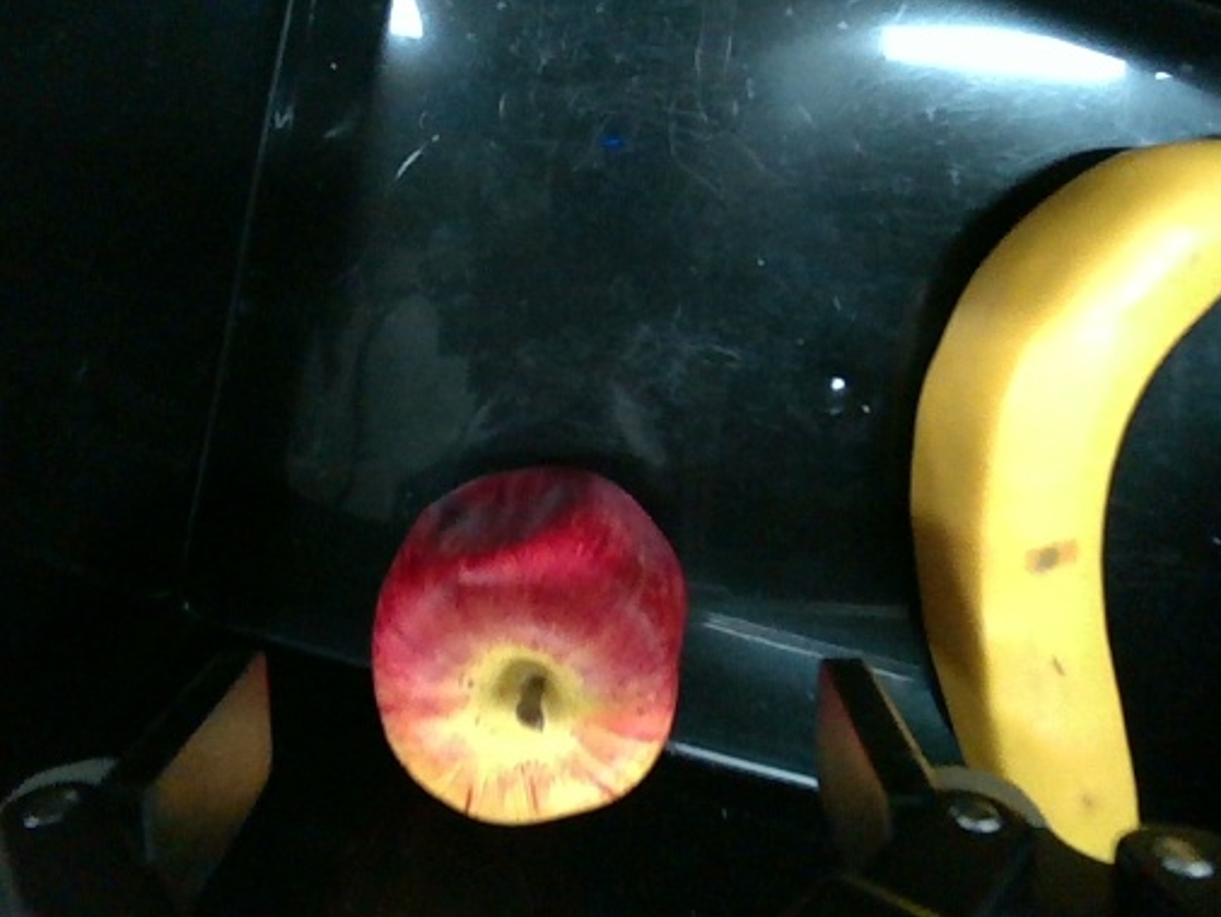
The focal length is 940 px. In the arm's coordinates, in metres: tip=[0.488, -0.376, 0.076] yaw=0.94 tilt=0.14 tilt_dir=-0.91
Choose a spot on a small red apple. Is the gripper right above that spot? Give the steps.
Small red apple: at (532, 643)
Where the gripper would land: (550, 660)
Error right in the picture ≈ -0.004 m
Error up in the picture ≈ 0.003 m
Picture right, in the arm's axes = (cos(yaw), sin(yaw)) = (cos(0.94), sin(0.94)) = (0.590, 0.808)
Picture up, in the arm's axes = (-sin(yaw), cos(yaw)) = (-0.808, 0.590)
Move = error right × picture right + error up × picture up = -0.004 × (0.590, 0.808) + 0.003 × (-0.808, 0.590) = (-0.005, -0.001) m
New position = tip + move = (0.488, -0.376) + (-0.005, -0.001) = (0.483, -0.377) m
Length of the move = √((-0.005)² + (-0.001)²) = 0.005 m
Lined up (within 0.02 m)? 0.005 < 0.02, so yes
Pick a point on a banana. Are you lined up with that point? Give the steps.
Banana: at (1005, 515)
Where the gripper would land: (550, 660)
Error right in the picture ≈ 0.094 m
Error up in the picture ≈ 0.019 m
Picture right, in the arm's axes = (cos(yaw), sin(yaw)) = (cos(0.94), sin(0.94)) = (0.590, 0.808)
Picture up, in the arm's axes = (-sin(yaw), cos(yaw)) = (-0.808, 0.590)
Move = error right × picture right + error up × picture up = 0.094 × (0.590, 0.808) + 0.019 × (-0.808, 0.590) = (0.040, 0.087) m
New position = tip + move = (0.488, -0.376) + (0.040, 0.087) = (0.528, -0.289) m
Length of the move = √(0.040² + 0.087²) = 0.096 m
Lined up (within 0.02 m)? 0.096 ≥ 0.02, so no
